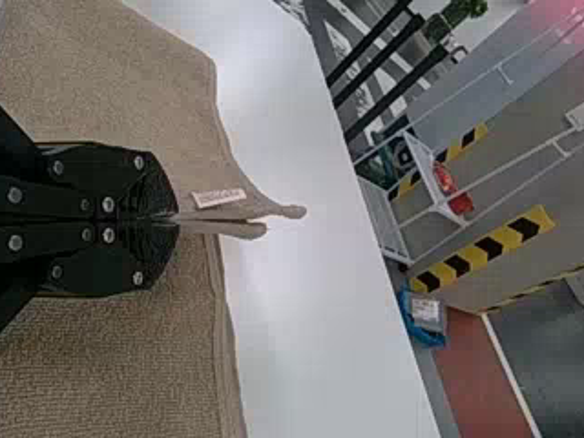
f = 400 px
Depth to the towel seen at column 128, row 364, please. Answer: approx. 21.9cm
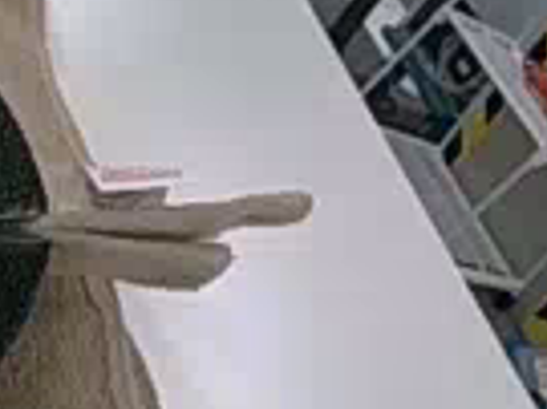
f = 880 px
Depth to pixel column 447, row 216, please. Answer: approx. 233.6cm
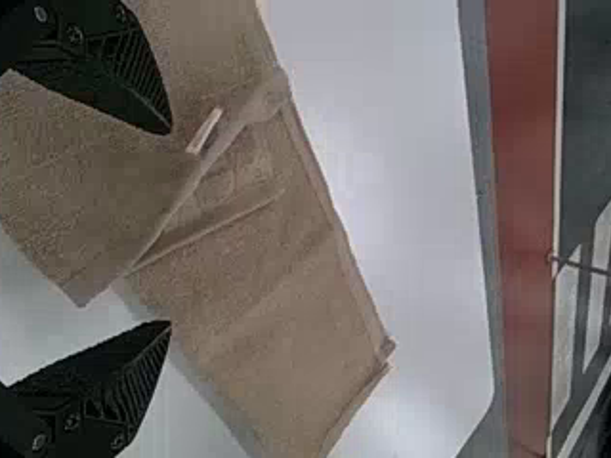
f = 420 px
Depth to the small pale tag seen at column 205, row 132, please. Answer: approx. 27.1cm
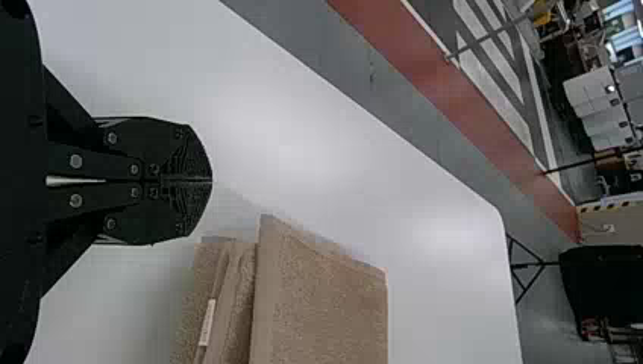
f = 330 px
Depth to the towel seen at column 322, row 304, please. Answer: approx. 26.7cm
